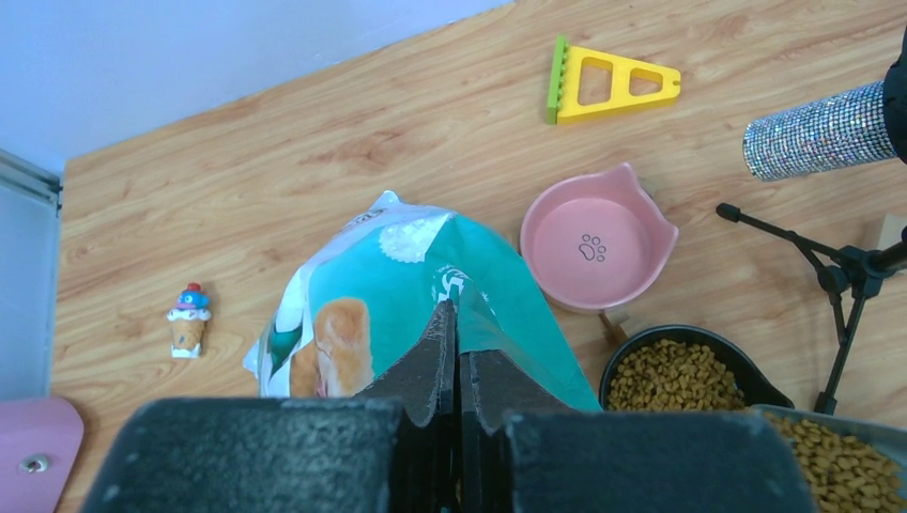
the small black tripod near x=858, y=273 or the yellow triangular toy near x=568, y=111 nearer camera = The small black tripod.
